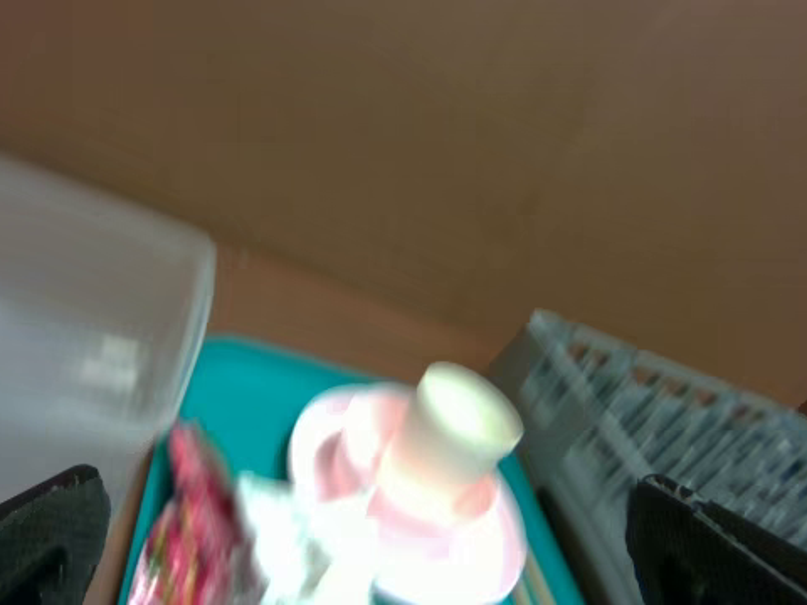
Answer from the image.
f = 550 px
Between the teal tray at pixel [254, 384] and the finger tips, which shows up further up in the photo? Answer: The teal tray at pixel [254, 384].
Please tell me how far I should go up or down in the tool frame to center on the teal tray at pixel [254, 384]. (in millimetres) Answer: Down by 174 millimetres.
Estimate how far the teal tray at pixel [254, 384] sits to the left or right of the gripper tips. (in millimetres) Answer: Left by 91 millimetres.
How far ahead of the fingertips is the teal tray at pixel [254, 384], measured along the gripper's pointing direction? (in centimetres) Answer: Approx. 28.8 centimetres.
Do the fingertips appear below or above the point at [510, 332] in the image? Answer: Below.
